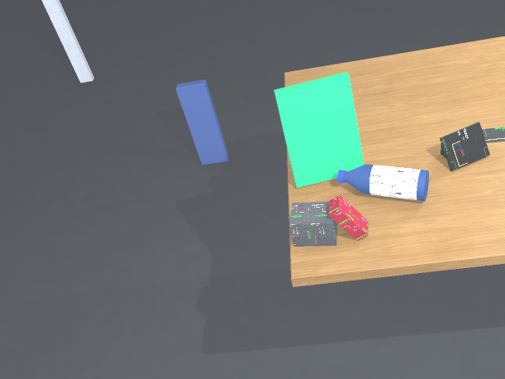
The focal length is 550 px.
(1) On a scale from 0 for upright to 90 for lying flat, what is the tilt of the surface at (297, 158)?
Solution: around 15 degrees
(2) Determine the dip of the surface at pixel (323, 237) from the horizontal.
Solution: around 90 degrees
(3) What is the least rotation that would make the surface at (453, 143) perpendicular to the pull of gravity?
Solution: around 58 degrees
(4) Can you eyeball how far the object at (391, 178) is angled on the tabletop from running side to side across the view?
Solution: around 23 degrees
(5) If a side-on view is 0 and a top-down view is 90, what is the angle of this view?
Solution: around 41 degrees
